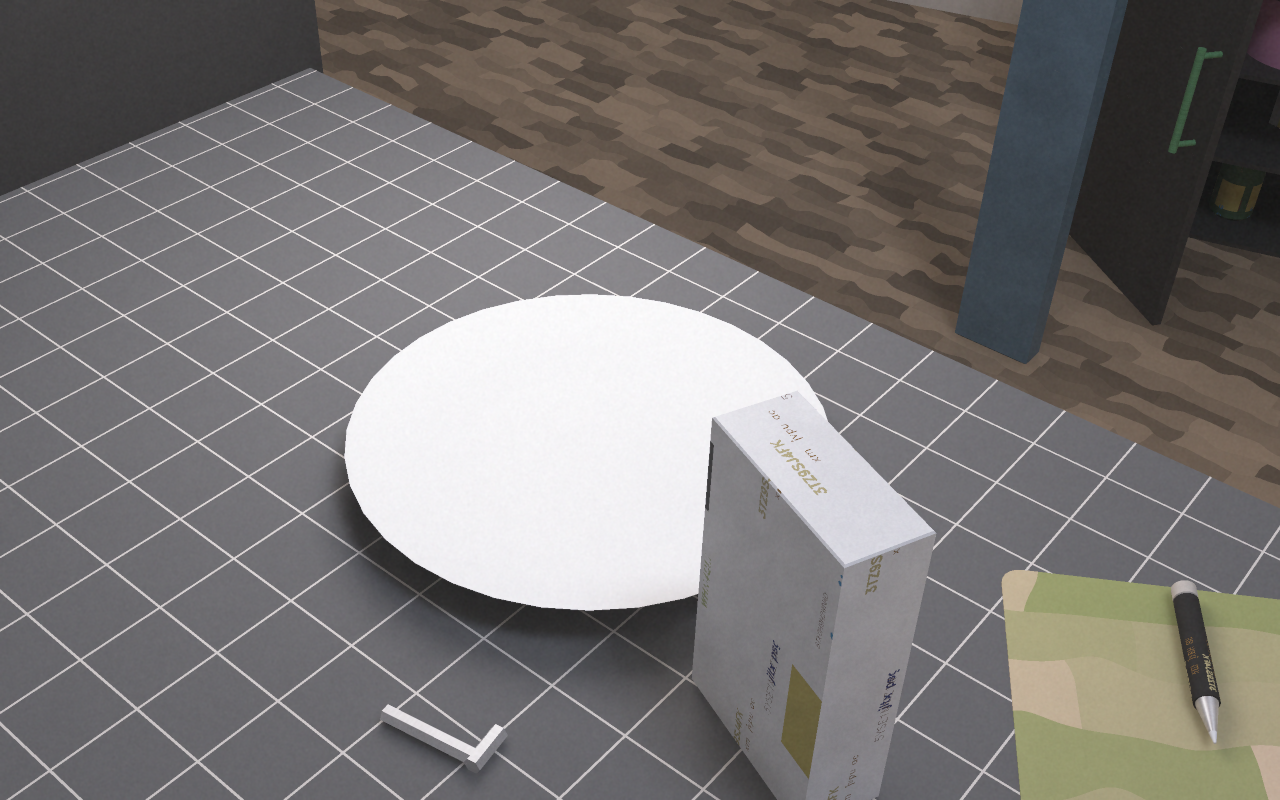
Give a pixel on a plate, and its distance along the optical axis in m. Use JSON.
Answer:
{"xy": [557, 446], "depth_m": 0.748}

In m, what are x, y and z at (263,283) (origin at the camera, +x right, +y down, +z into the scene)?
(-0.230, -0.071, 0.866)

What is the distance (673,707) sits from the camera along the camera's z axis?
0.619 meters

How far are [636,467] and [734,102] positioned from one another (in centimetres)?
193.8

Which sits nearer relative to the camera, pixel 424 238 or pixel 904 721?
pixel 904 721

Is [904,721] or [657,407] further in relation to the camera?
[657,407]

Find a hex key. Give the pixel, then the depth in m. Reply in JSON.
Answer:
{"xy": [445, 740], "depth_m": 0.593}

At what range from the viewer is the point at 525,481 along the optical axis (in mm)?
725

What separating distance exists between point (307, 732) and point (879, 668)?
0.809 ft

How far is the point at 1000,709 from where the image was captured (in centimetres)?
62.3

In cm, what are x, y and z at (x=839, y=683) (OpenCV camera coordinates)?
(7.3, 10.4, 51.8)

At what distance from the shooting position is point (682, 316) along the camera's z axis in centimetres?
81.1

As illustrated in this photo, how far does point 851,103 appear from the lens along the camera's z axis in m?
2.588

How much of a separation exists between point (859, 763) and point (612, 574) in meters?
0.159

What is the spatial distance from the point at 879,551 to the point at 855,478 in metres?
0.037

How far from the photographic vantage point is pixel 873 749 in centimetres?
55.9

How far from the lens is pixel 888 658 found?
0.524 metres

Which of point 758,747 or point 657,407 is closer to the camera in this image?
point 758,747

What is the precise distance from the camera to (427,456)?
0.732 meters
